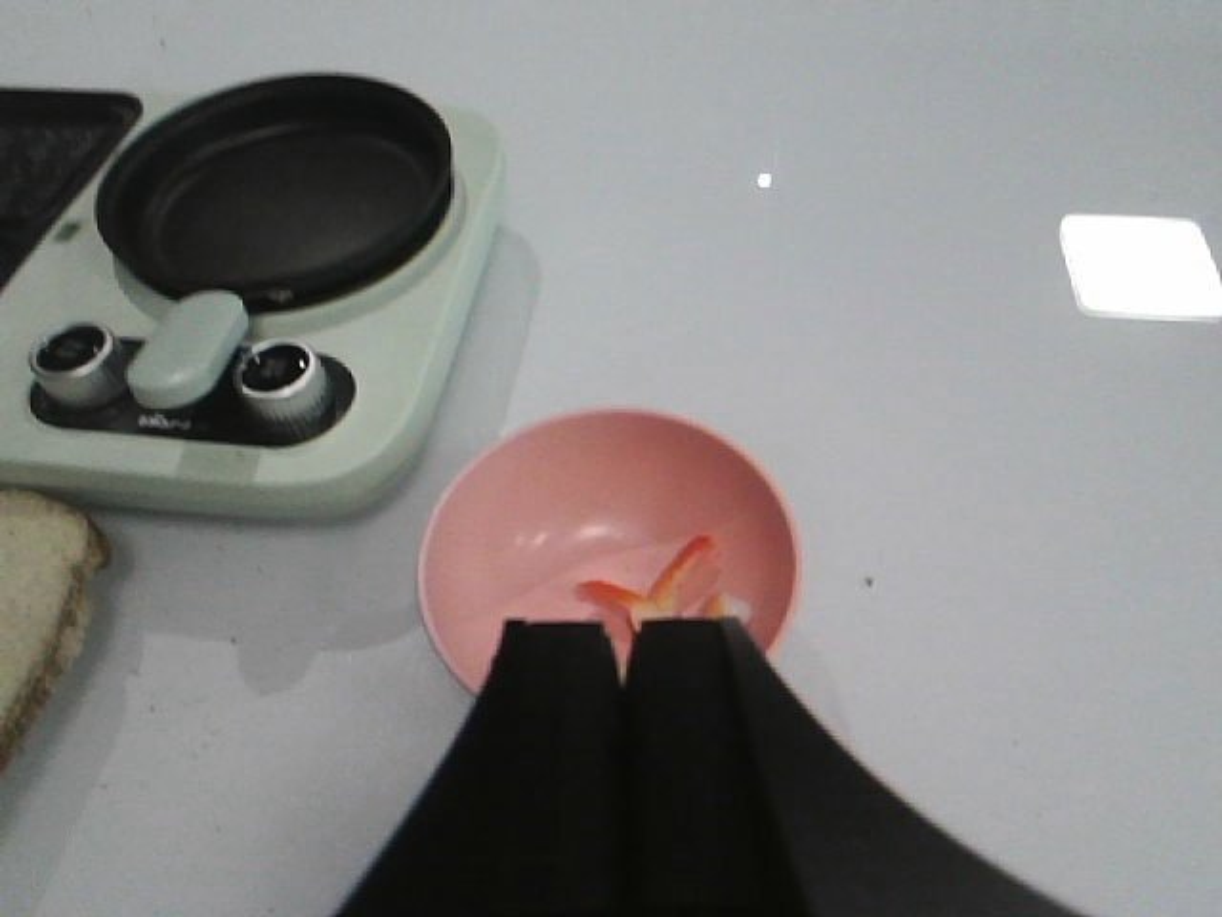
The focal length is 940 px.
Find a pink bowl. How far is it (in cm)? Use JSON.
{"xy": [592, 495], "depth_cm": 38.5}
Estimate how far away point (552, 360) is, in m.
0.470
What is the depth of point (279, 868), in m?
0.328
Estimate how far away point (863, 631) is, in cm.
37.4
